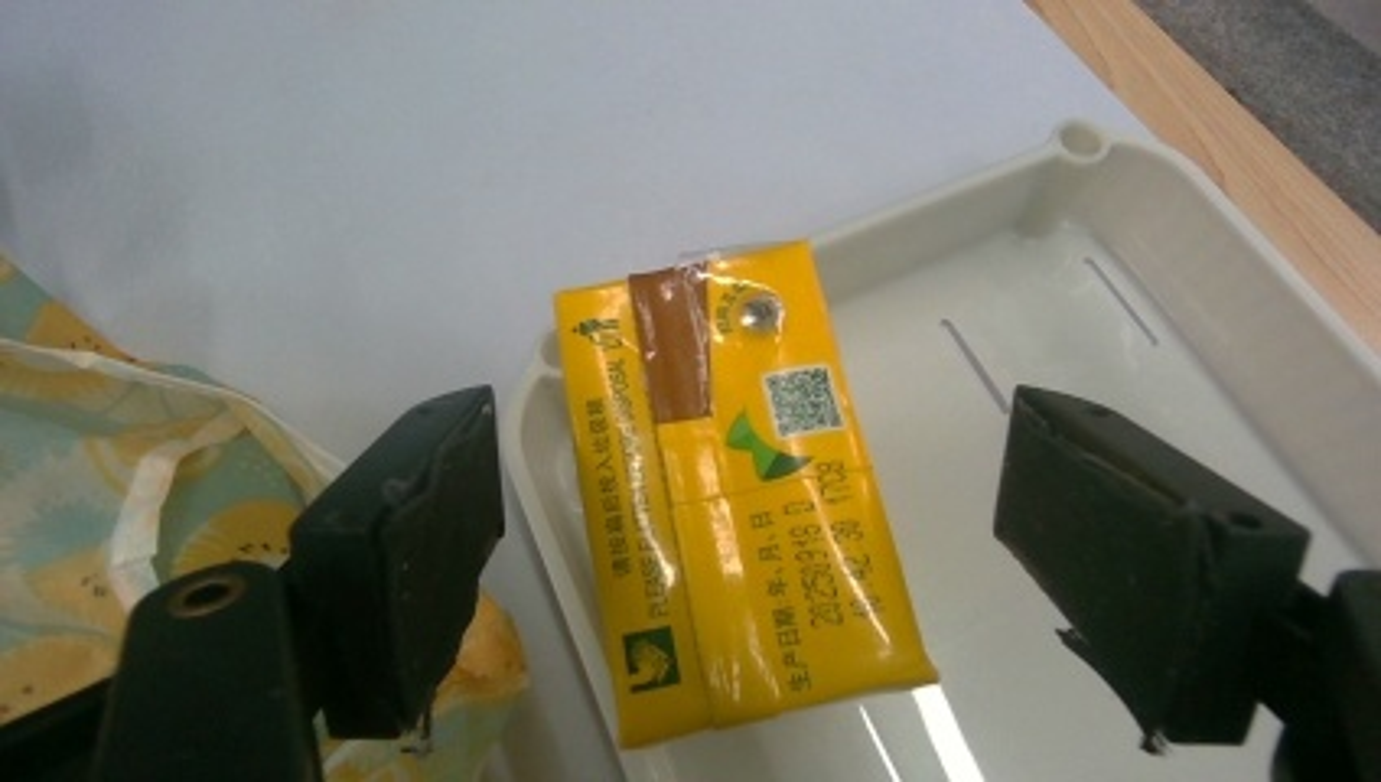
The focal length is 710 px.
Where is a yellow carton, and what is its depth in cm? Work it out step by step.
Location: (754, 604)
Edges: (684, 268), (778, 707)
Size in pixels = √((778 − 684)² + (707 − 268)²) = 449 px
Physical size ≈ 6.0 cm
Distance from the camera = focal length × physical size / size in pixels = 710 × 6.0 / 449 = 9.5 cm
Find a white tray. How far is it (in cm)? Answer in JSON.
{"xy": [1076, 275], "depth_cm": 22.8}
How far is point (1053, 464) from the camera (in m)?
0.086
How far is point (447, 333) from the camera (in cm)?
22.7
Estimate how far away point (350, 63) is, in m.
0.273
